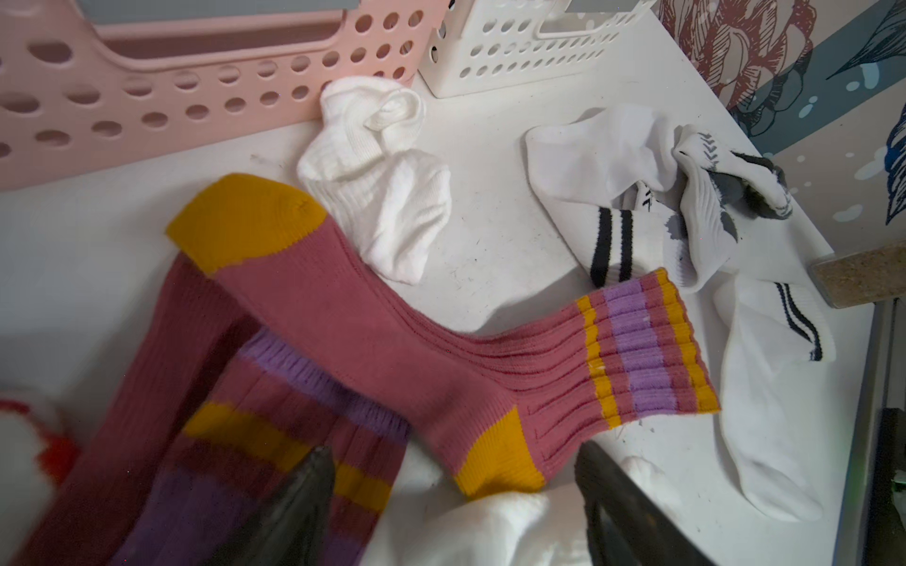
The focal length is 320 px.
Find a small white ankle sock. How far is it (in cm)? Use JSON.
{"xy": [769, 325], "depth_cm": 25.4}
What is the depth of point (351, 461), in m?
0.127
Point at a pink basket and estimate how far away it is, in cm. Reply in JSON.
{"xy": [114, 95], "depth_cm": 10.9}
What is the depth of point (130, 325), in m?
0.121
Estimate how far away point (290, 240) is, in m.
0.111
